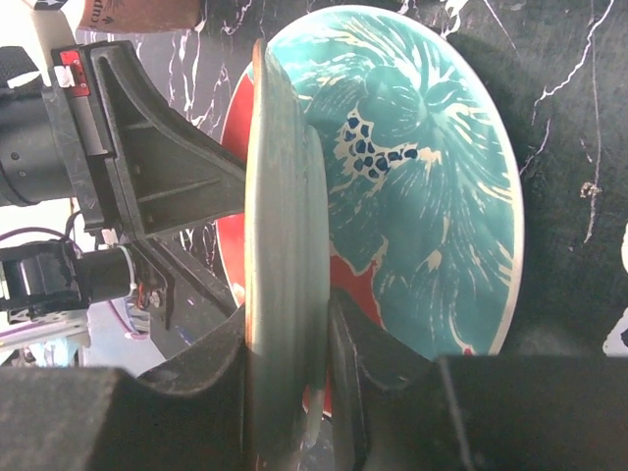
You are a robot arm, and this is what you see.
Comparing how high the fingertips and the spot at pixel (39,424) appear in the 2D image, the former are higher.
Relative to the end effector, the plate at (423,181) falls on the right.
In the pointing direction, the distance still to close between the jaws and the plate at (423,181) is 2.4 in.
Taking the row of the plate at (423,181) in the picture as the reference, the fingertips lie below it.
